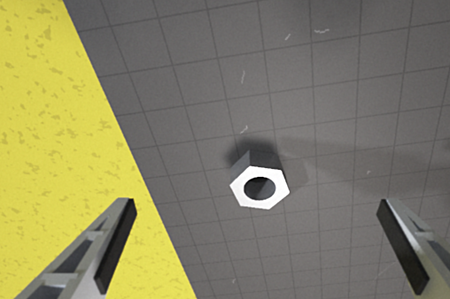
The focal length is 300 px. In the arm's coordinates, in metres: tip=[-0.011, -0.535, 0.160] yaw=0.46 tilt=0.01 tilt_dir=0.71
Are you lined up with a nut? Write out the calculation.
Nut: pixel (260, 189)
Where the gripper would land: (251, 112)
Offset right in the picture ≈ 0.006 m
Offset up in the picture ≈ -0.055 m
Picture right, in the arm's axes = (cos(yaw), sin(yaw)) = (cos(0.46), sin(0.46)) = (0.896, 0.444)
Picture up, in the arm's axes = (-sin(yaw), cos(yaw)) = (-0.444, 0.896)
Move = offset right × picture right + offset up × picture up = 0.006 × (0.896, 0.444) + (-0.055) × (-0.444, 0.896) = (0.030, -0.047) m
Target = tip + move = (-0.011, -0.535) + (0.030, -0.047) = (0.019, -0.582) m
Length of the move = √(0.030² + (-0.047)²) = 0.056 m
Lined up (within 0.02 m)? 0.056 ≥ 0.02, so no
